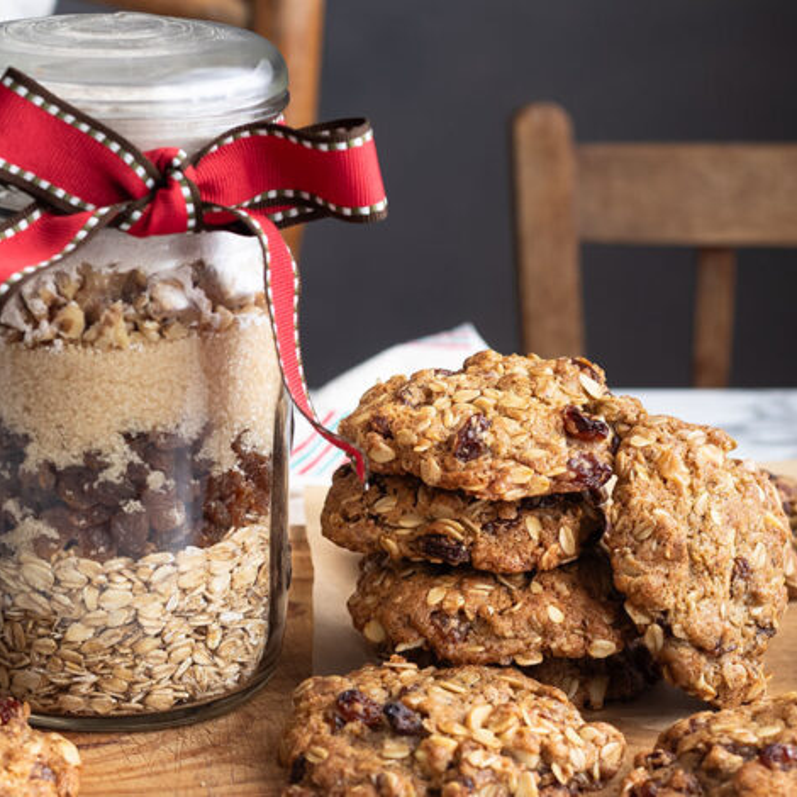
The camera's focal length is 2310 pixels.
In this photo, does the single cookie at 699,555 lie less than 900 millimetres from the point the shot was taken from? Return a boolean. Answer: true
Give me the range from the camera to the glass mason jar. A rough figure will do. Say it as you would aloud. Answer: six hundred thirty-three millimetres
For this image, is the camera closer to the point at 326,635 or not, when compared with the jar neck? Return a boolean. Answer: false
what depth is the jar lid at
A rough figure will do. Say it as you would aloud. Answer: six hundred nineteen millimetres
